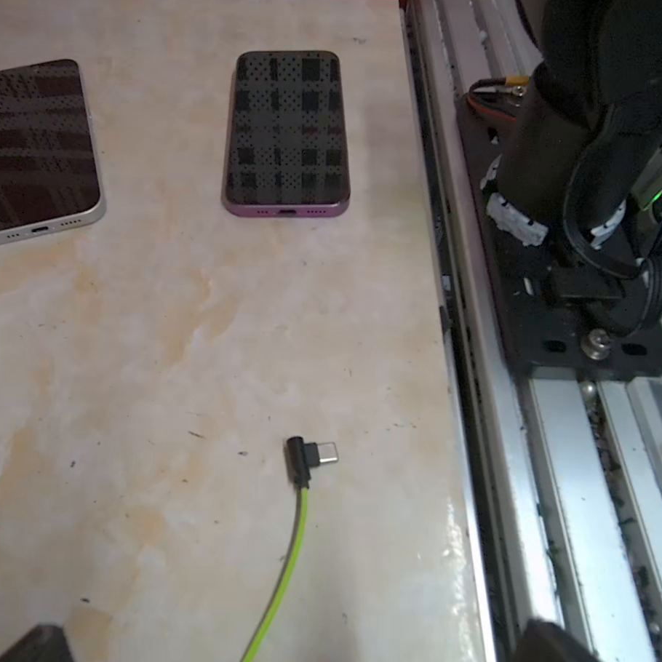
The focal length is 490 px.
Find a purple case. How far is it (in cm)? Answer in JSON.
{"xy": [286, 150], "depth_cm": 29.5}
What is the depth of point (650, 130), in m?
0.191
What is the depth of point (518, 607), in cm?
17.7
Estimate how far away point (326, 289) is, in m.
0.246
